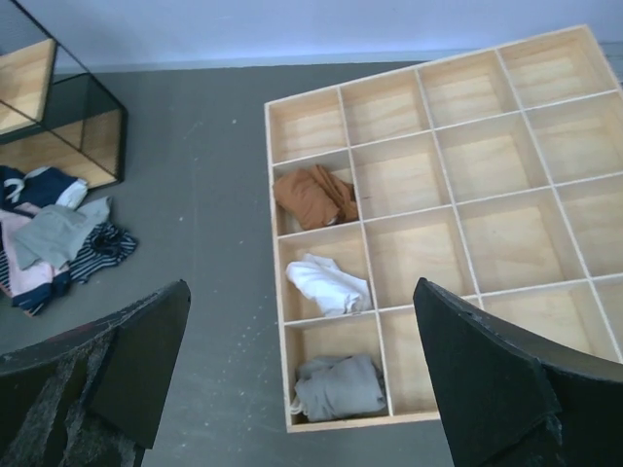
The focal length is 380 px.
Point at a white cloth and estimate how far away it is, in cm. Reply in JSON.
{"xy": [326, 282], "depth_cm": 45.8}
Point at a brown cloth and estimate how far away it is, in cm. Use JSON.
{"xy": [311, 195], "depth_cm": 48.0}
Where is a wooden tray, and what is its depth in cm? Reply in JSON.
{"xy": [300, 286], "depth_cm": 47.2}
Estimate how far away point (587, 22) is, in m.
0.53
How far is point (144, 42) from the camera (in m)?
0.70
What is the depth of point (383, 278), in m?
0.48
